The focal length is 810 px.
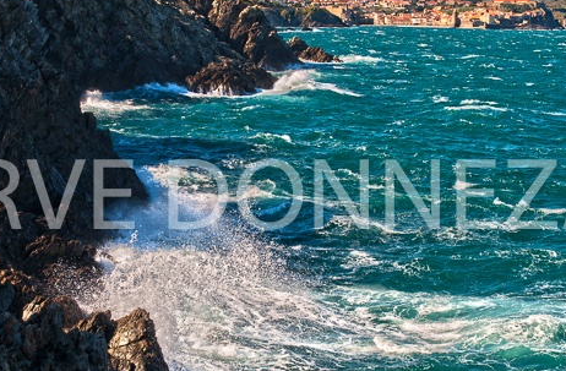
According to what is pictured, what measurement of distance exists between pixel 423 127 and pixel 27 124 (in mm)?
44172

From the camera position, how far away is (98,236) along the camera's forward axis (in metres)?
36.9

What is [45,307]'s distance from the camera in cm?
1951

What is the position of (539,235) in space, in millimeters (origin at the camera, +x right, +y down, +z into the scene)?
(13164, 2596, 42785)

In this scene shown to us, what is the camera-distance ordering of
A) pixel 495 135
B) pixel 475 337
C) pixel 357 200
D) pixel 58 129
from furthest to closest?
pixel 495 135, pixel 357 200, pixel 58 129, pixel 475 337

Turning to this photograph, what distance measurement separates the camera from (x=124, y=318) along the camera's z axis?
2482 centimetres

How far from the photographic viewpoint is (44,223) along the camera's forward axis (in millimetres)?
33720

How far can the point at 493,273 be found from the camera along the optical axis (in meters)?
37.0

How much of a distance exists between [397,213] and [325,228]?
562cm

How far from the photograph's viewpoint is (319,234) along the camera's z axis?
136 ft

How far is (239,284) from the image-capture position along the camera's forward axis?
3413 cm

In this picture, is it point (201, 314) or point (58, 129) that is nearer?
point (201, 314)

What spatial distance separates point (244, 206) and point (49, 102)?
39.8 ft

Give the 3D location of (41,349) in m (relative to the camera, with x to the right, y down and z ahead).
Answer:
(-5.70, 3.87, 18.71)

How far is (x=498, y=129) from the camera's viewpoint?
245 ft

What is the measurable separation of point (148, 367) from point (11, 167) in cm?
1440

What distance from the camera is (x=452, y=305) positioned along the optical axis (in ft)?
110

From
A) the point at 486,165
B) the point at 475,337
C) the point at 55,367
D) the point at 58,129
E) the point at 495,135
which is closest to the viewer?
the point at 55,367

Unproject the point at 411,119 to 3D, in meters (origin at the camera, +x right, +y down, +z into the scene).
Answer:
(12.25, -6.36, 79.22)

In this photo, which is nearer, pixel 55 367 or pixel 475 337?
pixel 55 367

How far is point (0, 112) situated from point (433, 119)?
174 ft

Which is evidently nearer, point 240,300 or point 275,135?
point 240,300

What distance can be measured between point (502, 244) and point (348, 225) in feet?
25.3
